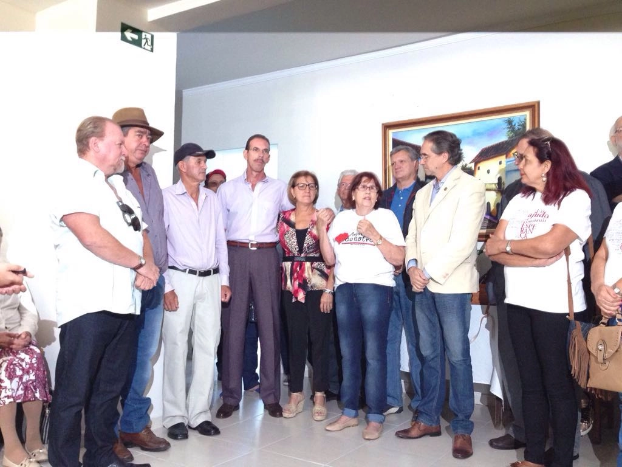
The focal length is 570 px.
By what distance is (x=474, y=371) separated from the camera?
3.97m

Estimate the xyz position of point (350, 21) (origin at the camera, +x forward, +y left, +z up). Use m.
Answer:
(4.51, -0.31, 1.69)

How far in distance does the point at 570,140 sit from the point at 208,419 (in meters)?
3.22

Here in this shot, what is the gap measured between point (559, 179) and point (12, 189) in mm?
3010

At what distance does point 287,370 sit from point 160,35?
101 inches

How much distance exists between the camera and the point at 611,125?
4.06 meters

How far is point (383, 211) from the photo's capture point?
3.33 meters

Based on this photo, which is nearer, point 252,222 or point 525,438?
point 525,438

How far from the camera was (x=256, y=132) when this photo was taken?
5.92m

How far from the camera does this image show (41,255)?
3.27 meters

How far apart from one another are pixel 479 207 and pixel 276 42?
9.05 ft

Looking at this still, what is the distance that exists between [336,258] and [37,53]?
2.13 m

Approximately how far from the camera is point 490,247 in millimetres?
2717

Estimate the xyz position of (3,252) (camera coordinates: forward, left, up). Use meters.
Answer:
(3.34, 1.82, -0.11)

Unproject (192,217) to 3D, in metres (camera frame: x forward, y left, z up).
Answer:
(3.33, 0.70, 0.09)

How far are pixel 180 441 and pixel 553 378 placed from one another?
1.98m

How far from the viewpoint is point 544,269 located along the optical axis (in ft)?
8.21

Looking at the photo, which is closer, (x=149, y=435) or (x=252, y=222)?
(x=149, y=435)

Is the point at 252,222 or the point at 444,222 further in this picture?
the point at 252,222

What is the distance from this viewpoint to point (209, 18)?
378 cm

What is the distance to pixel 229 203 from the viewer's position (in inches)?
148
